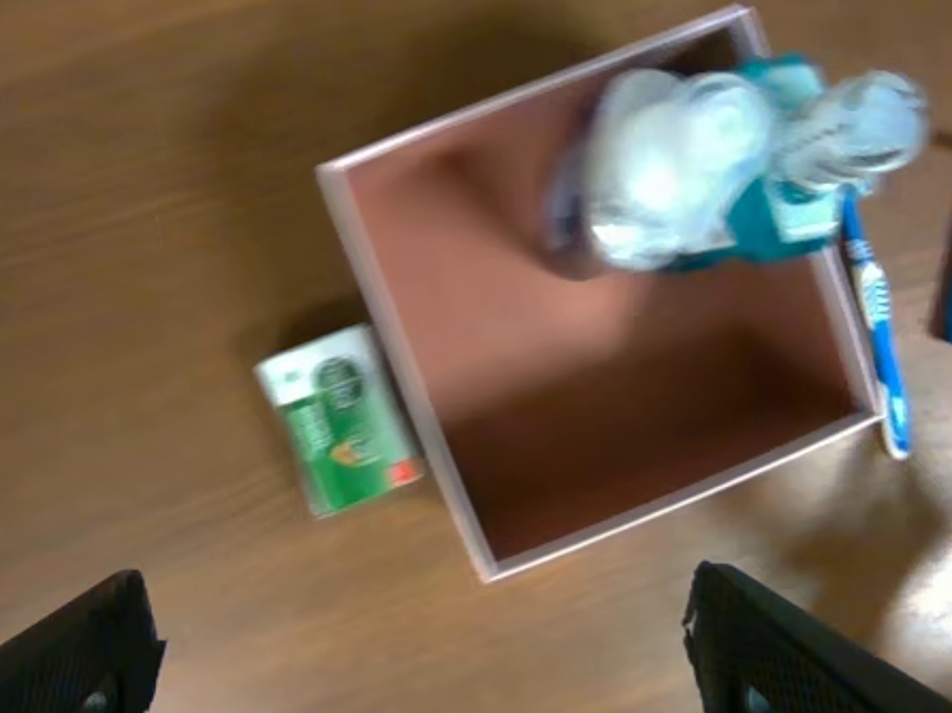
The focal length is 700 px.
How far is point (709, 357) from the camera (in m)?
0.391
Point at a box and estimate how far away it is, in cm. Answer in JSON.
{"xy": [611, 391], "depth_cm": 38.9}
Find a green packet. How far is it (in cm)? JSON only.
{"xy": [323, 378], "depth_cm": 35.3}
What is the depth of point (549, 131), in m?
0.374
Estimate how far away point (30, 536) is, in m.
0.377
